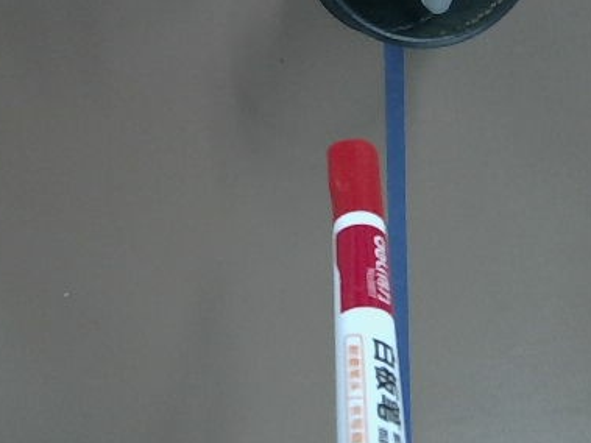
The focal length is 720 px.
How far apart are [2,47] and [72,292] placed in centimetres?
13.0

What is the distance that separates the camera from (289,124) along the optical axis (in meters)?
0.371

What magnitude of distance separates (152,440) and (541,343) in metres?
0.226

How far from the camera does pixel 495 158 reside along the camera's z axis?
0.376 m

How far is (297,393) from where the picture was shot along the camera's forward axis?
0.409 metres

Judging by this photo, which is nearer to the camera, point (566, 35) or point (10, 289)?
point (566, 35)

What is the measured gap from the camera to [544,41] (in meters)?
0.360

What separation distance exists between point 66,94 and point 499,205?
0.759ft

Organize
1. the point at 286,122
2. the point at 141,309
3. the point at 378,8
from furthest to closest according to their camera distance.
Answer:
the point at 141,309
the point at 286,122
the point at 378,8

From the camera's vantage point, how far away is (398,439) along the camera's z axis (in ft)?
0.536

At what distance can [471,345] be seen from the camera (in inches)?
15.90

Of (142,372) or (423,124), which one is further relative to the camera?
(142,372)

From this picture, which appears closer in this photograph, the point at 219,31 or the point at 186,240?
the point at 219,31

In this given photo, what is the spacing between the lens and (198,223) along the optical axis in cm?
38.4

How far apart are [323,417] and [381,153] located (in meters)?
0.154

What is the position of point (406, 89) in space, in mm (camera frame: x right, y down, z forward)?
(57, -68, 367)

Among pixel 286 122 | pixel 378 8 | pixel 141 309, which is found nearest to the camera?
pixel 378 8

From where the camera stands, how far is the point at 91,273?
0.390 m

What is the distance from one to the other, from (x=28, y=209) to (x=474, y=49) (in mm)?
244

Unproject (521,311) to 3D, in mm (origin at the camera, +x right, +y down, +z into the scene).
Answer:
(125, 50, 399)

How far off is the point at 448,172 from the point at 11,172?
0.740 feet

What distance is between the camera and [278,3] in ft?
1.166

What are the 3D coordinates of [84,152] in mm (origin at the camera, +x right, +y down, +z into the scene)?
(-107, -36, 374)
